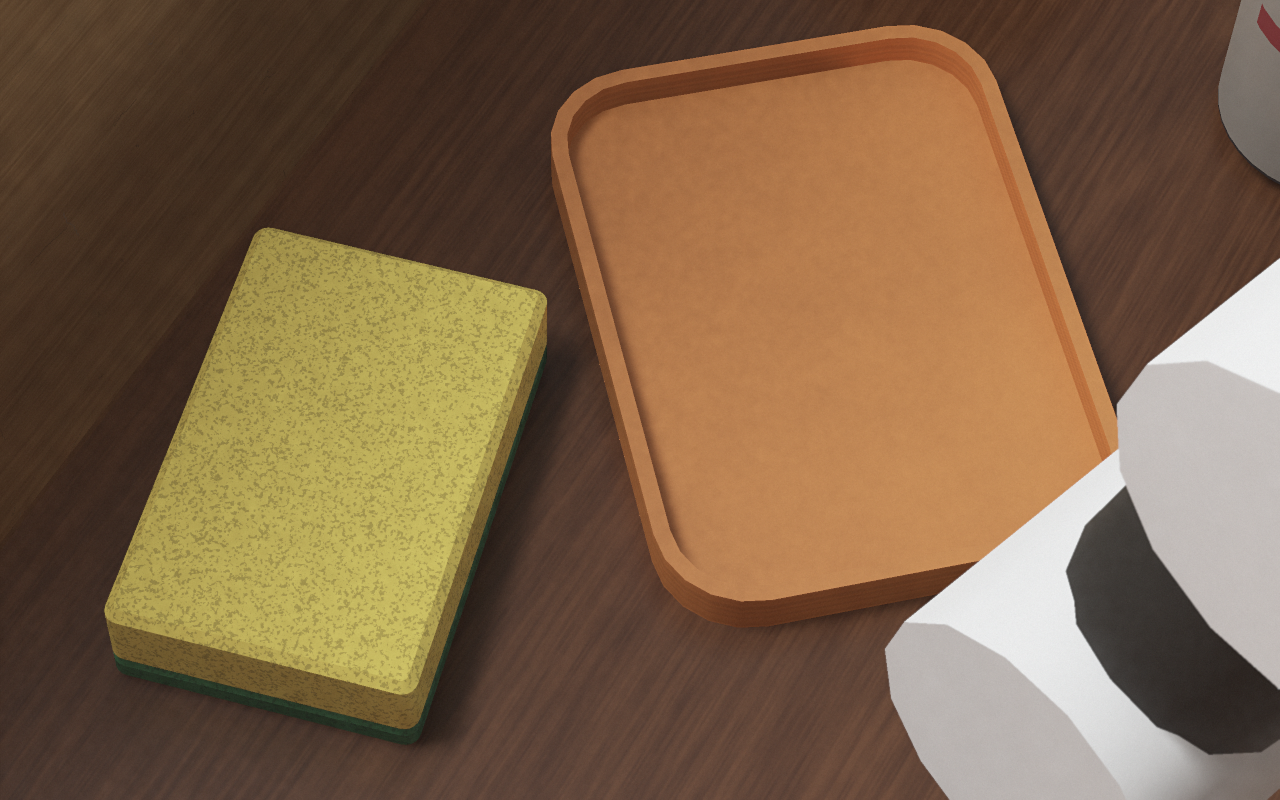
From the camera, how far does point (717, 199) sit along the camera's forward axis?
775 millimetres

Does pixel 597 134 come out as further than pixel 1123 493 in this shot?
Yes

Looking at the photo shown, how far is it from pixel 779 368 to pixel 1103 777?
26.1cm

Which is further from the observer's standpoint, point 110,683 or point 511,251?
point 511,251

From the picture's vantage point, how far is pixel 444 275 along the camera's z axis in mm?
735

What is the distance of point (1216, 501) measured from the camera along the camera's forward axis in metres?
0.429

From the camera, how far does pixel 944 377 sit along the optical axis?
0.751 metres

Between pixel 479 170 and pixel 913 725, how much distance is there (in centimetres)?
27.2

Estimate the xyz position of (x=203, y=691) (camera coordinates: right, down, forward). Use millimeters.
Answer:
(-90, 60, 706)

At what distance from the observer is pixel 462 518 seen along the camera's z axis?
703 millimetres

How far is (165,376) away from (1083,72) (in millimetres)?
225

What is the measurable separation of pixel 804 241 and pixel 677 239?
0.028m

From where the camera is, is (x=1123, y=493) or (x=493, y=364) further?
(x=493, y=364)

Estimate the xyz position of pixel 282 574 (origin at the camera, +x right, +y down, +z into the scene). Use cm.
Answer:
(-7.2, 3.5, 69.5)

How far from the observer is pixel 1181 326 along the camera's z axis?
763 millimetres

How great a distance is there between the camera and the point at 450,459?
711 mm

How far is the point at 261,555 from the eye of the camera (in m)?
0.697
